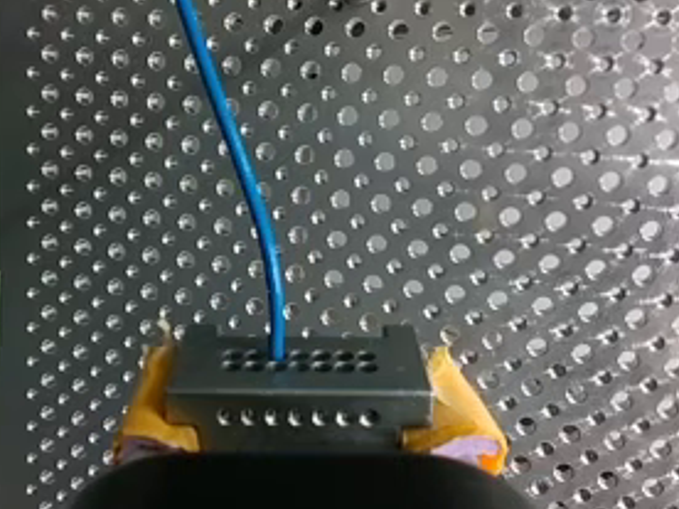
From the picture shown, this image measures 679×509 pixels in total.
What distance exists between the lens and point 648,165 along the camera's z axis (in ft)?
1.106

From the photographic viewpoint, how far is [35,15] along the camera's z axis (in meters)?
0.379

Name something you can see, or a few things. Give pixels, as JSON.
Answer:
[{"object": "connector", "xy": [298, 379]}]

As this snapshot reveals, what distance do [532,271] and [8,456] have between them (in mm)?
317

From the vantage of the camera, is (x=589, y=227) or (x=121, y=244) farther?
(x=121, y=244)

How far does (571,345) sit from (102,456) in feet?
0.862

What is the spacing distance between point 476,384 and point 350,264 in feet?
0.279

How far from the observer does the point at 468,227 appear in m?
0.355

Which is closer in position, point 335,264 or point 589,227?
point 589,227

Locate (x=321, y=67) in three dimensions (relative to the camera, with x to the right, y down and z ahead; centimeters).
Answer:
(-0.9, -8.9, 35.6)

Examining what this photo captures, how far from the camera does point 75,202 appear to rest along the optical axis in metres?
0.392

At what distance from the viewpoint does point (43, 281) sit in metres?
0.404

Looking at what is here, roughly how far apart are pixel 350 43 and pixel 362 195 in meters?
0.072

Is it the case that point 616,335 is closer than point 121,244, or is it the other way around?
point 616,335

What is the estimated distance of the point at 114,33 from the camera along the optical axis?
1.222 ft

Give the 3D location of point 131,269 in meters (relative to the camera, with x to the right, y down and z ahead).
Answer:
(-0.113, 0.008, 0.395)

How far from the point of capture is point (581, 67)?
1.100ft

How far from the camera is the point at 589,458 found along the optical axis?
1.194 feet
